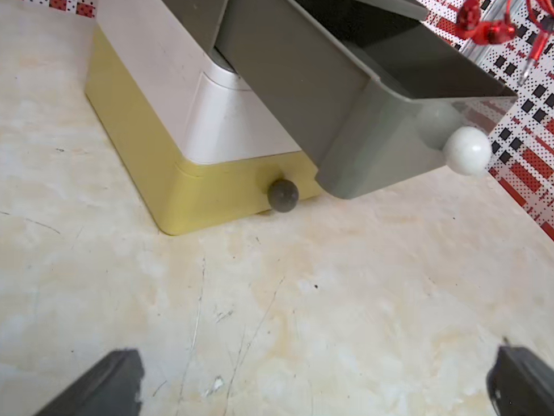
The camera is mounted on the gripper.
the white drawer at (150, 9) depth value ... 28.3 centimeters
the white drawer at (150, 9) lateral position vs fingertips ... 12.3 centimeters to the left
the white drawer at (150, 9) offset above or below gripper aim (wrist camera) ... 4.8 centimeters up
